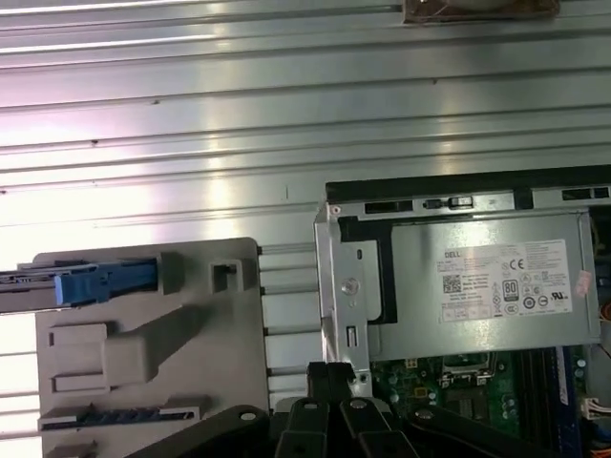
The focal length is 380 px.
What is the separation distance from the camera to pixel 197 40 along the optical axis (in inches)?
15.13

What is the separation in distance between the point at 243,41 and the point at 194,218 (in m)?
0.187

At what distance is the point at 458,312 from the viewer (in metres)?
0.217

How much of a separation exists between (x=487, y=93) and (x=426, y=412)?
0.371m

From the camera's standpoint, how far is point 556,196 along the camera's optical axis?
211mm

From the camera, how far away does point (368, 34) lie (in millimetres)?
387

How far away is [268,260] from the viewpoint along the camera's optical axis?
0.375m

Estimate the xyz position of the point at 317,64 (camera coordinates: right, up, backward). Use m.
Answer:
(0.015, 0.172, -0.385)

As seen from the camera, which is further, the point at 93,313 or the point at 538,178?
the point at 93,313

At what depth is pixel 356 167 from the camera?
1.249 ft

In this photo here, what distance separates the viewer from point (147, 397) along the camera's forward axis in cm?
36.0

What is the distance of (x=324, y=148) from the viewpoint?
0.381m

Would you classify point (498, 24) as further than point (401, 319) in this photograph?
Yes

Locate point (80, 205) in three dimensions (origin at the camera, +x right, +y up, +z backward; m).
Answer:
(-0.223, 0.028, -0.376)

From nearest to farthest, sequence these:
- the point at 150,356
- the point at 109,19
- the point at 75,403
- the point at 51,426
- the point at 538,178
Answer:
the point at 538,178 < the point at 150,356 < the point at 51,426 < the point at 75,403 < the point at 109,19

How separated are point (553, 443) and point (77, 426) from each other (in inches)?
17.00

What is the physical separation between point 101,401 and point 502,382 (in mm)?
381

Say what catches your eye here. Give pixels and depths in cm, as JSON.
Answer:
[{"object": "grey power supply", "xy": [487, 286], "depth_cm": 21.7}, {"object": "disk", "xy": [86, 284], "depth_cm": 22.2}, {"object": "rack", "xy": [143, 334], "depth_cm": 23.1}]
